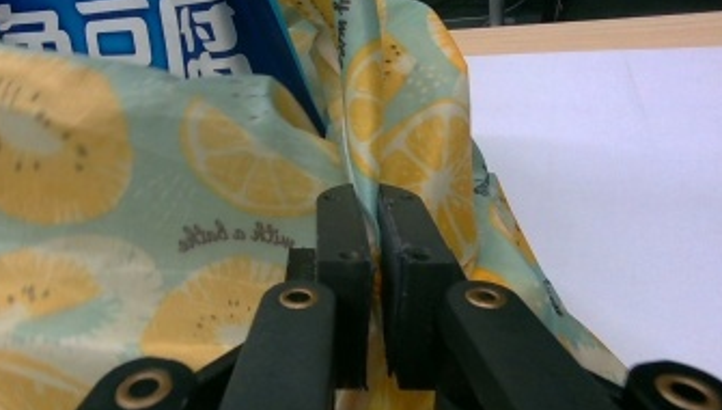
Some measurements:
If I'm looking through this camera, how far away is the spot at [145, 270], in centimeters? 13.3 cm
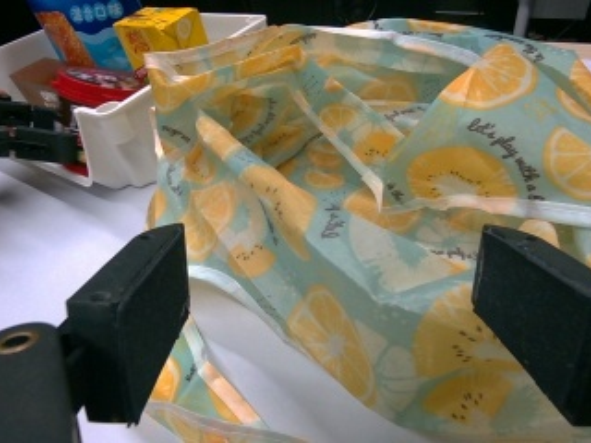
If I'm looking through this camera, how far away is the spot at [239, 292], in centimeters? 20.1 cm
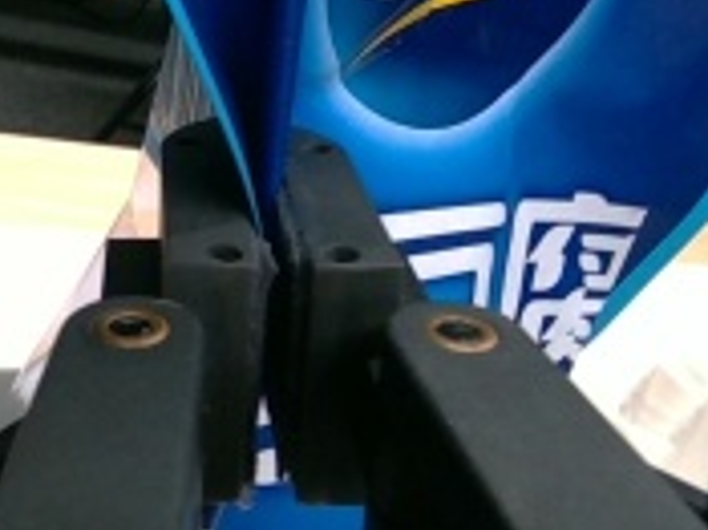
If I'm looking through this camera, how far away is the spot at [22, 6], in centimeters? 188.5 cm
